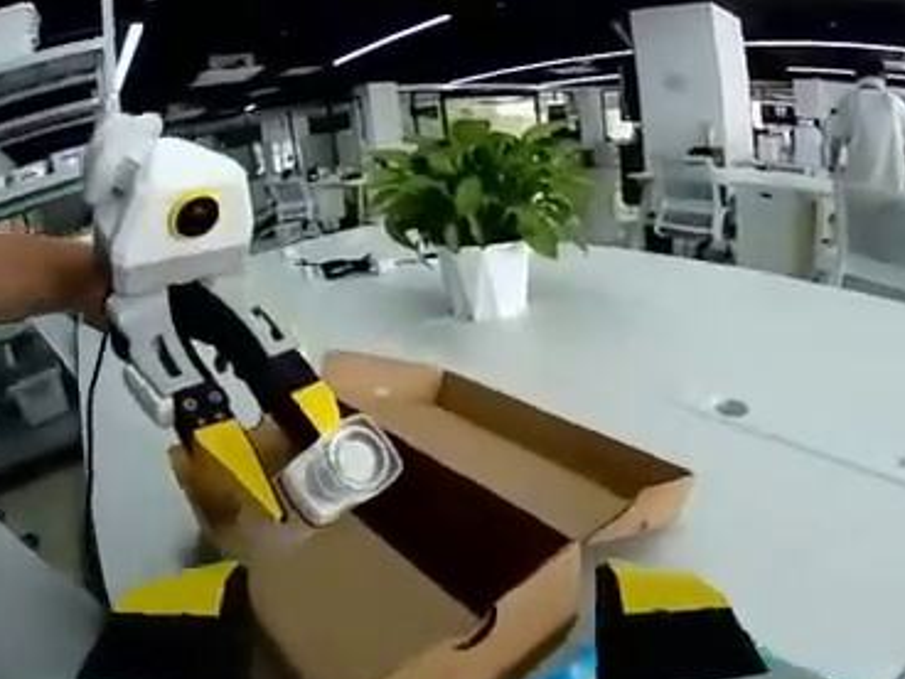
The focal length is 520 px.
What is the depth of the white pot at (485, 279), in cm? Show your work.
Actual size ~ 13.4 cm
Edges: (445, 287), (526, 278)
Apparent size = sqrt((526 - 445)**2 + (287 - 278)**2) = 81 px
Depth = focal length * actual size / apparent size = 520 * 13.4 / 81 = 86.0 cm
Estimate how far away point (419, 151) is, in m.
0.769
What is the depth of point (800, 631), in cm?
23.2
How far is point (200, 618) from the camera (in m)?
0.082
